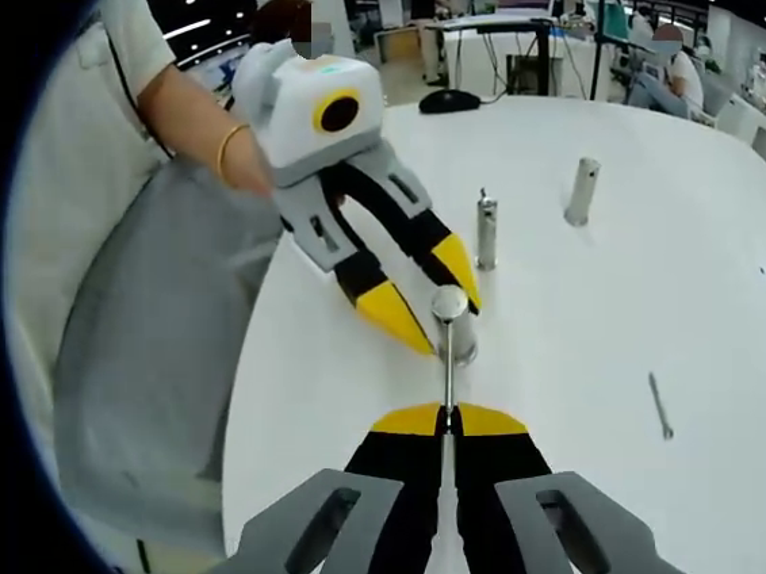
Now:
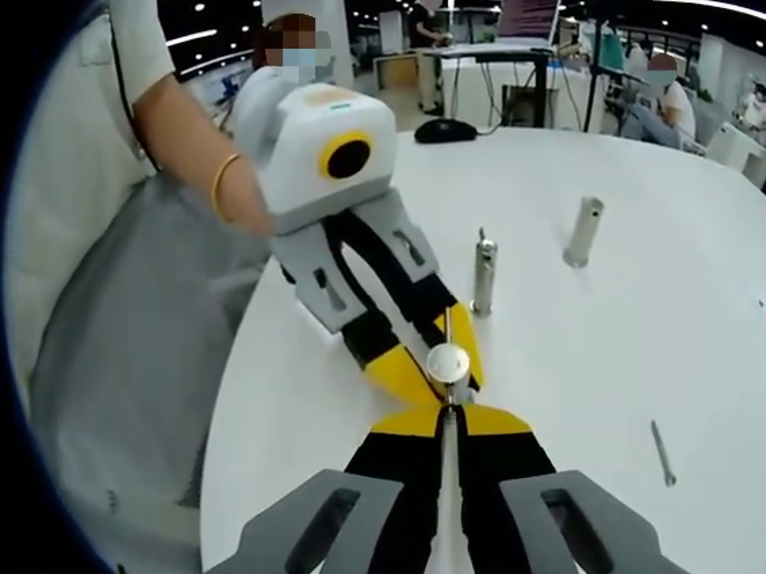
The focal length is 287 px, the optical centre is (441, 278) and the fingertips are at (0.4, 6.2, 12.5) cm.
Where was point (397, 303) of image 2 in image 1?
[396, 241]
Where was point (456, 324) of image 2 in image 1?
[453, 258]
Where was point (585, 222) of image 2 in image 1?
[583, 183]
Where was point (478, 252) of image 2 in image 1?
[479, 209]
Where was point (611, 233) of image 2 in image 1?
[611, 195]
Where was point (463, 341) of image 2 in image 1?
[462, 279]
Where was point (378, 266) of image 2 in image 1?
[377, 210]
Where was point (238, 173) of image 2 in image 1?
[240, 142]
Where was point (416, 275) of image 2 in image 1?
[411, 212]
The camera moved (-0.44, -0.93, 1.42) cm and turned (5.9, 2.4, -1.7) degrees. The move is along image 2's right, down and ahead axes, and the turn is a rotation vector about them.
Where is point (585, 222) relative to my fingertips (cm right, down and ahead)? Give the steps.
Match in image 1: (583, 183)
Lens distortion: too large to triangulate
Depth by eye ≈ 21.2 cm
Right of the camera ≈ 11.8 cm
Down from the camera ≈ -4.6 cm
Offset = (right, down, depth) - fingertips = (11.8, -4.6, 21.2) - (0.4, 6.2, 12.5) = (11.4, -10.8, 8.7) cm
If I closed now, would that point be between the fingertips? no
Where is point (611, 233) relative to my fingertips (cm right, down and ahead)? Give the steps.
Match in image 1: (611, 195)
Lens distortion: too large to triangulate
Depth by eye ≈ 27.6 cm
Right of the camera ≈ 18.8 cm
Down from the camera ≈ -5.0 cm
Offset = (right, down, depth) - fingertips = (18.8, -5.0, 27.6) - (0.4, 6.2, 12.5) = (18.4, -11.2, 15.1) cm
If I closed now, would that point be between the fingertips? no
